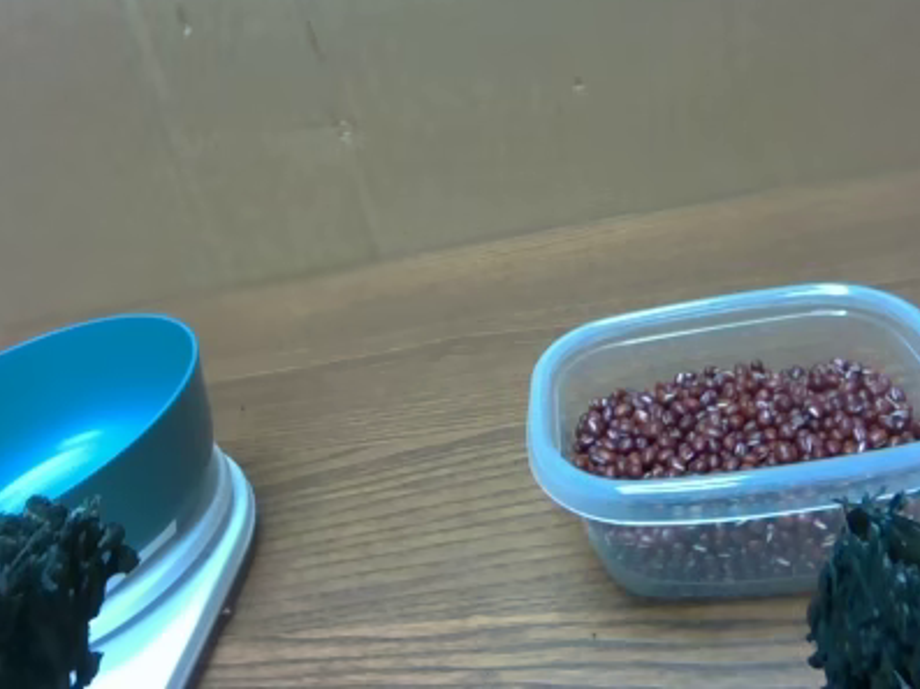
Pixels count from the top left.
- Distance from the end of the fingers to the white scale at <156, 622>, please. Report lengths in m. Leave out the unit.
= 0.273
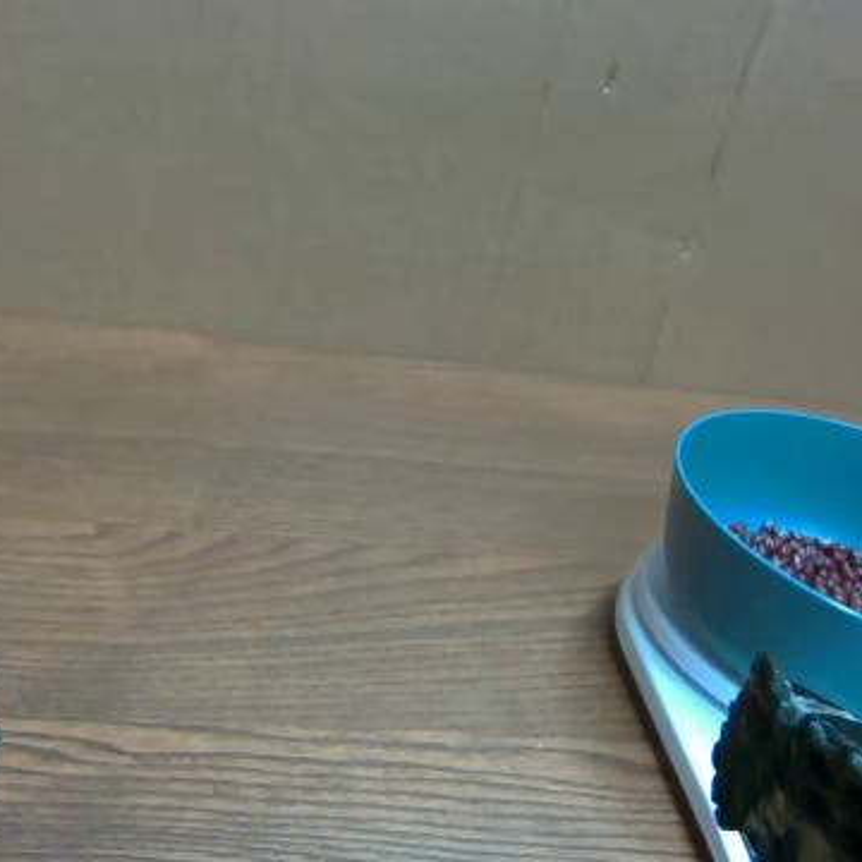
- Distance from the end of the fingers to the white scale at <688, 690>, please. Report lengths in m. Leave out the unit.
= 0.263
